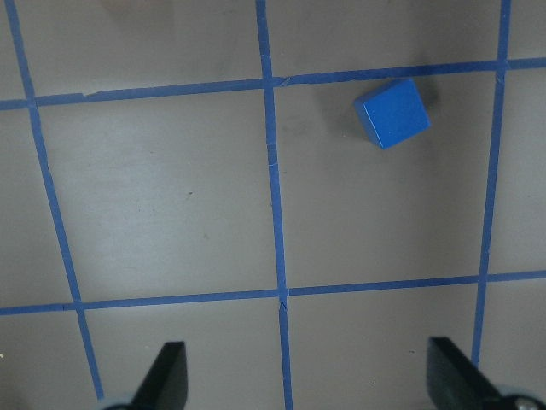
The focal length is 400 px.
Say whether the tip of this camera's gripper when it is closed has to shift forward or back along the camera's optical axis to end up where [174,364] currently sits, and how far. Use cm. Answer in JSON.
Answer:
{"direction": "back", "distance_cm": 3.0}

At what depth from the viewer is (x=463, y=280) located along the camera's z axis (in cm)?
47.0

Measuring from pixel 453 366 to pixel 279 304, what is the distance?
1.197ft

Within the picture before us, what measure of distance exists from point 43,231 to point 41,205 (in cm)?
3.2

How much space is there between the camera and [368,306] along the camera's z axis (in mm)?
479

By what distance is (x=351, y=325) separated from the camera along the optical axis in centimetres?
48.7

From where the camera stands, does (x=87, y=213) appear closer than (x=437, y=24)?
No

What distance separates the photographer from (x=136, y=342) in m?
0.494

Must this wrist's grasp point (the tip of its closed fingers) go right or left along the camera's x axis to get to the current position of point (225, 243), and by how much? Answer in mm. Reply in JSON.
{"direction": "left", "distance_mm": 68}

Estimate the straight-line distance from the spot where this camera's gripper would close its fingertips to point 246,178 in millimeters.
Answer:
290

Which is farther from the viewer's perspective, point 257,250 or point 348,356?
point 348,356

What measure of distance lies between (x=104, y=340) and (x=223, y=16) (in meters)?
0.401

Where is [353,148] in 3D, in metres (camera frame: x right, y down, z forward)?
(0.084, -0.061, 0.424)

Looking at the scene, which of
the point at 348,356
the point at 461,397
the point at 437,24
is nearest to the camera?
the point at 461,397

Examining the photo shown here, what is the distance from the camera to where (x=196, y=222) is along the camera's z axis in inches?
17.64

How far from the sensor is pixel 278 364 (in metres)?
0.503

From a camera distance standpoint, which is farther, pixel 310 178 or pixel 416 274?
pixel 416 274

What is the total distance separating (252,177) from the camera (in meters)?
0.433

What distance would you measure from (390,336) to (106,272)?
0.352m

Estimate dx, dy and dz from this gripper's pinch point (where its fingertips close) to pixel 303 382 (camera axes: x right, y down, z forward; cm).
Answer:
(2.5, 17.0, 35.1)

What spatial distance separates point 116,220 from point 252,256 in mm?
159

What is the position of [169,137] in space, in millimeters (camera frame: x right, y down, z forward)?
(-112, -71, 420)

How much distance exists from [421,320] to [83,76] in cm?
47.0

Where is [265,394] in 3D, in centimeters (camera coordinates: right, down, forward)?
(-1.2, 24.6, 51.7)

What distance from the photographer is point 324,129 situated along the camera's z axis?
0.418 metres

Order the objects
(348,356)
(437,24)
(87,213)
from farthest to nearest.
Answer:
(348,356) > (87,213) > (437,24)

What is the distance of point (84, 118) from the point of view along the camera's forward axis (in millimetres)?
414
